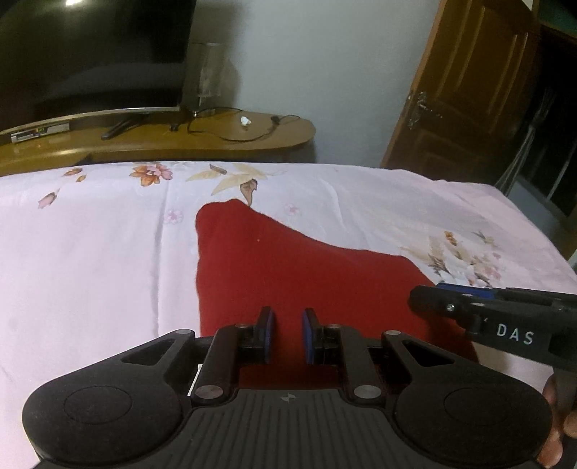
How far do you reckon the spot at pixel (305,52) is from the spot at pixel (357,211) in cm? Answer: 87.7 cm
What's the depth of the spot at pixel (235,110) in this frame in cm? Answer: 94.5 cm
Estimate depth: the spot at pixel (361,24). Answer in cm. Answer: 81.9 cm
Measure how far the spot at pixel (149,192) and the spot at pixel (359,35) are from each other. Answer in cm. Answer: 110.2 cm
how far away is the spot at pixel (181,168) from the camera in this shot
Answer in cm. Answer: 38.8 cm
